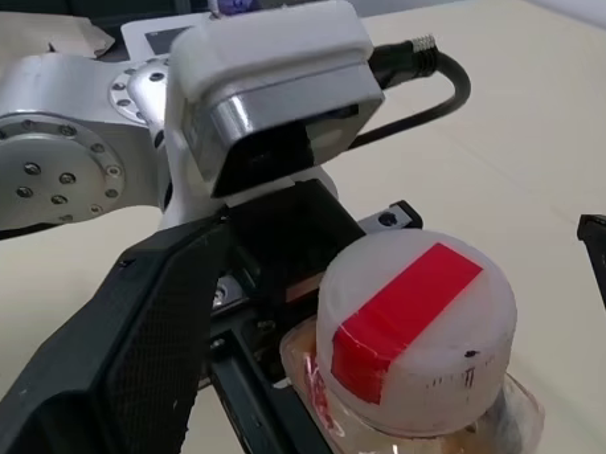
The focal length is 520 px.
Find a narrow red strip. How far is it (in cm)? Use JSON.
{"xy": [375, 335], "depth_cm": 8.8}
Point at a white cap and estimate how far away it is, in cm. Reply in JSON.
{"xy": [416, 311], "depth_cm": 9.3}
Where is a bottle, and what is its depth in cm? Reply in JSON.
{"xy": [398, 367], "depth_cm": 8.6}
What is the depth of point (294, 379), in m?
0.127
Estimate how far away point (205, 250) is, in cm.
8.9
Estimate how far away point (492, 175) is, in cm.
43.3
